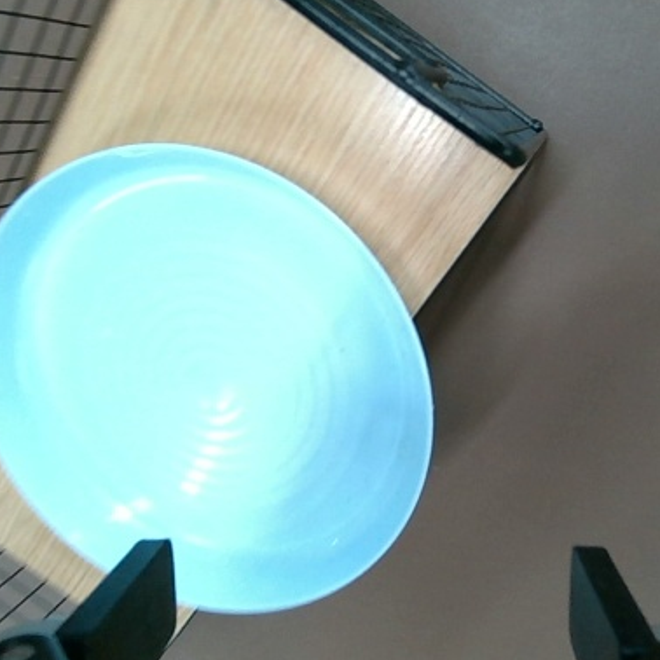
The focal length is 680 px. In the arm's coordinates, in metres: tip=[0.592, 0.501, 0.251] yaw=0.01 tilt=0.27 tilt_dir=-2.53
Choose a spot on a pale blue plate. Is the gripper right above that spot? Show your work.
Pale blue plate: pixel (191, 374)
Where the gripper would land: (495, 300)
Error right in the image ≈ -0.102 m
Error up in the image ≈ 0.008 m (measured in the arm's xy plane; from this camera angle, the point appears below the landing spot)
Image right, in the arm's axes = (cos(yaw), sin(yaw)) = (cos(0.01), sin(0.01)) = (1.000, 0.010)
Image up, in the arm's axes = (-sin(yaw), cos(yaw)) = (-0.010, 1.000)
Move = error right * image right + error up * image up = -0.102 * (1.000, 0.010) + 0.008 * (-0.010, 1.000) = (-0.102, 0.007) m
Goal = tip + move = (0.592, 0.501) + (-0.102, 0.007) = (0.490, 0.508) m
Distance to move = sqrt((-0.102)^2 + 0.007^2) = 0.102 m
Lined up (within 0.02 m)? 0.102 >= 0.02, so no
